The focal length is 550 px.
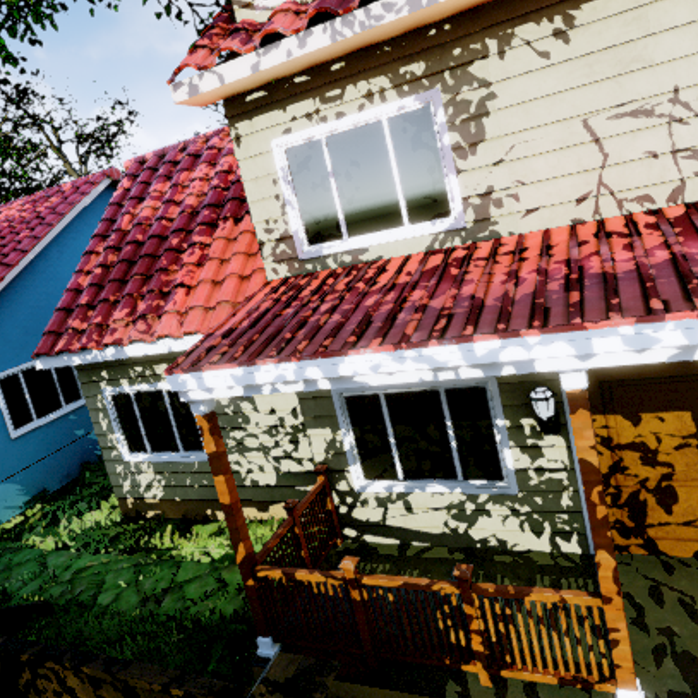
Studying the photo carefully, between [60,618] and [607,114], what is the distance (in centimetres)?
912

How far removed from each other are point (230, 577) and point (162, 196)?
679 cm

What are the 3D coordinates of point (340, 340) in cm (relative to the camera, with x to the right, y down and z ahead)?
(-7, -9, 446)

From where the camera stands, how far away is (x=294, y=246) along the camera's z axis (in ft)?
20.9

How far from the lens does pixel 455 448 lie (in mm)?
6423

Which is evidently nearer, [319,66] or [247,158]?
[319,66]

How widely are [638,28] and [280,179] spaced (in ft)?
12.4

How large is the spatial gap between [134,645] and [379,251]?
5589mm

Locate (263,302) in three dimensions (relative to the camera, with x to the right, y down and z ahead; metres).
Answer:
(-0.93, -0.53, 5.97)

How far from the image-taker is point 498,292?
432cm

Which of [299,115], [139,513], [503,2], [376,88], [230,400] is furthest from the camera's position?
[139,513]

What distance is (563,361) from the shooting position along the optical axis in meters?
3.65

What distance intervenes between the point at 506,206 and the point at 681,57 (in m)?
1.86

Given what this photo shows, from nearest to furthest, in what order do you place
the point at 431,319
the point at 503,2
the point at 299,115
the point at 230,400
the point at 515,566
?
the point at 431,319 → the point at 503,2 → the point at 299,115 → the point at 515,566 → the point at 230,400

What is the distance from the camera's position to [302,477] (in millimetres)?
8589

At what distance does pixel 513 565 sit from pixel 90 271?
8477mm

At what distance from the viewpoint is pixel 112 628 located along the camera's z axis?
7.44m

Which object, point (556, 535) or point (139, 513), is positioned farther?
point (139, 513)

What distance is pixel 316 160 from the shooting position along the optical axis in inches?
235

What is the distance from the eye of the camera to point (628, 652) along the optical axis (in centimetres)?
429

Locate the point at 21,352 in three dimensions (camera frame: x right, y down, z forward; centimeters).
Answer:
(-716, 1, 1210)

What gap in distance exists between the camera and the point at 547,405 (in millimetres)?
5476

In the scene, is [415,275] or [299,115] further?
[299,115]
